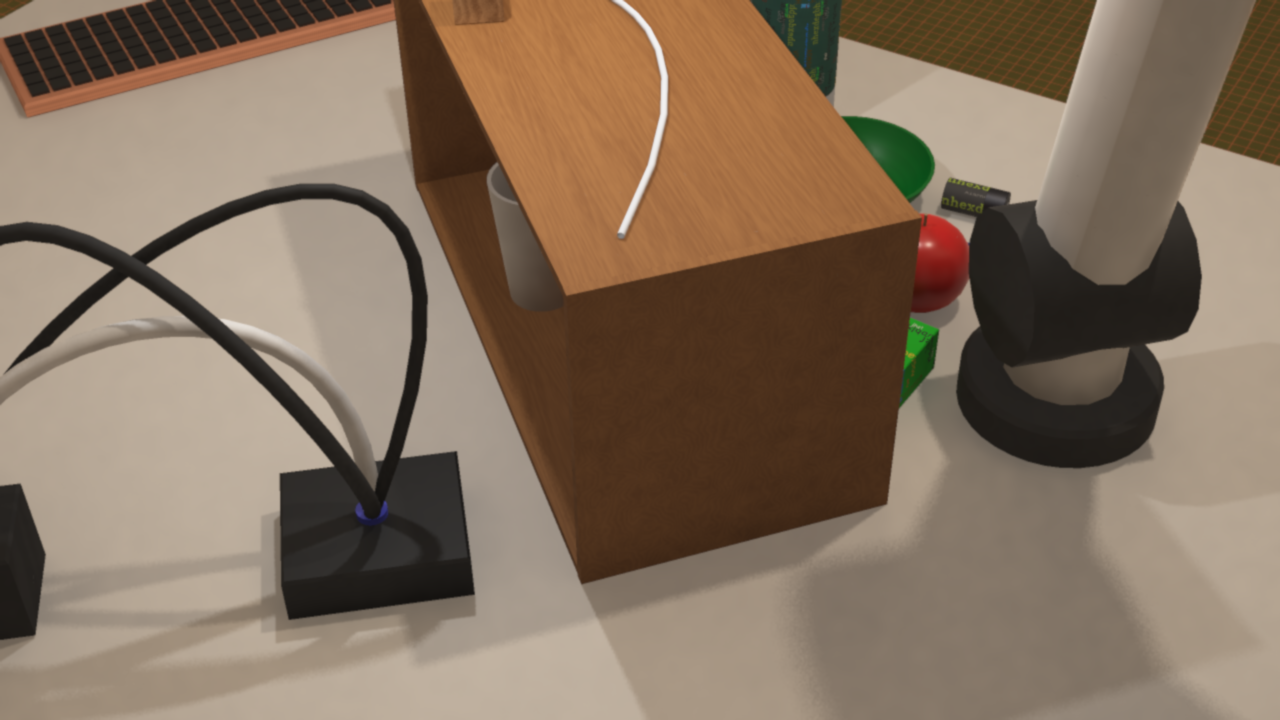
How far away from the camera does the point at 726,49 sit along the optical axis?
3.653 ft

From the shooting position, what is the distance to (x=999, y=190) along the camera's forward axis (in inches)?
53.10

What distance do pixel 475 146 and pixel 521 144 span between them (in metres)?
0.37

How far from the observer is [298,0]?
63.36 inches

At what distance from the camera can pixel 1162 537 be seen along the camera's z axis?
3.607 feet

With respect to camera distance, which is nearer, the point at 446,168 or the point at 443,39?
the point at 443,39

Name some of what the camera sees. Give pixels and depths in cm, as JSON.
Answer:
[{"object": "battery", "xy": [971, 197], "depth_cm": 134.9}]

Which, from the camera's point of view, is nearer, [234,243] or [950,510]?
[950,510]

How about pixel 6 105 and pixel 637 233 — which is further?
pixel 6 105

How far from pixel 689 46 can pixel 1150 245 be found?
0.32m

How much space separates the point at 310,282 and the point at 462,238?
0.12 meters

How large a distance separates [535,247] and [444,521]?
243 millimetres

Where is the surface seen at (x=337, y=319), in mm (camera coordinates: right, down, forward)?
(-228, -31, 1276)

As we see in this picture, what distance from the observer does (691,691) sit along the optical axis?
3.313ft

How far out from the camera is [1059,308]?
106.7 cm

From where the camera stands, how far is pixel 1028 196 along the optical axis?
54.56 inches

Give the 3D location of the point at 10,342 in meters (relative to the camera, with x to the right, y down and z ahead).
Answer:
(-0.468, -0.013, 1.260)

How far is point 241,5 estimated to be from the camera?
1.60 m
